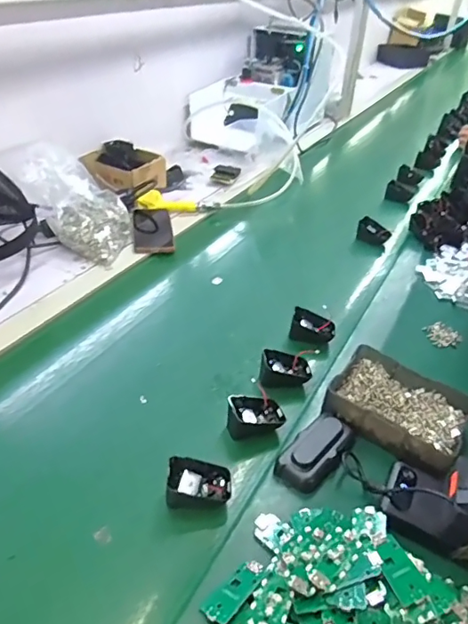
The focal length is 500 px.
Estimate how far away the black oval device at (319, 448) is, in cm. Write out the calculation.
Endpoints: (343, 422), (285, 485)
Real span ≈ 9.8 cm
Span in the image = sqrt((343 - 285)^2 + (485 - 422)^2) = 86 px
Depth = focal length * real span / span in the image = 500 * 9.8 / 86 = 57.0 cm
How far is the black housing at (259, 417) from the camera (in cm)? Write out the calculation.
Endpoints: (226, 418), (286, 418)
Real span ≈ 7.2 cm
Span in the image = 286 - 226 = 60 px
Depth = focal length * real span / span in the image = 500 * 7.2 / 60 = 60.0 cm
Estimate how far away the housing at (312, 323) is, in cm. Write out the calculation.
Endpoints: (291, 322), (335, 332)
Real span ≈ 6.9 cm
Span in the image = sqrt((335 - 291)^2 + (332 - 322)^2) = 45 px
Depth = focal length * real span / span in the image = 500 * 6.9 / 45 = 76.7 cm
